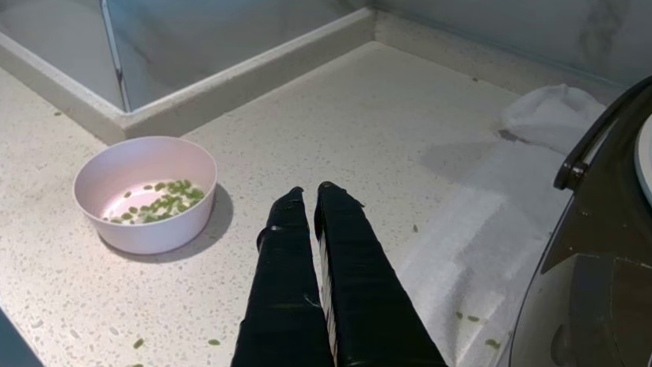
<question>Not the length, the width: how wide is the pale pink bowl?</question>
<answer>0.116 metres</answer>
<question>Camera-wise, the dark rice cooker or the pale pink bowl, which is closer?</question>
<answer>the dark rice cooker</answer>
